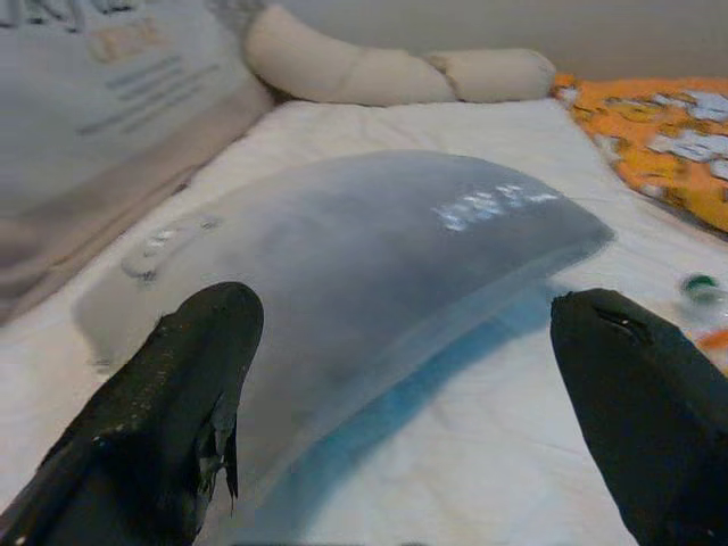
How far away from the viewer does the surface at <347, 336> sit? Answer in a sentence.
Measured from the camera, the surface at <347, 336> is 10.4 in away.
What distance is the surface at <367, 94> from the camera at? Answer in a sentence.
The scene depth at the surface at <367, 94> is 40.9 in.
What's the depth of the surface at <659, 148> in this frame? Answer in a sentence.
Measured from the camera, the surface at <659, 148> is 30.1 in away.
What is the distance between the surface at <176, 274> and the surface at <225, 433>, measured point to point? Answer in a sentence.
The distance of the surface at <176, 274> from the surface at <225, 433> is about 8.9 in.
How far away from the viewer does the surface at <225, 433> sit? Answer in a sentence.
The estimated depth of the surface at <225, 433> from the camera is 3.3 in.
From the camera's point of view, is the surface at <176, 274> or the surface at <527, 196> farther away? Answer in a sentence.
Given the surface at <527, 196> and the surface at <176, 274>, the farther one from the lens is the surface at <527, 196>.
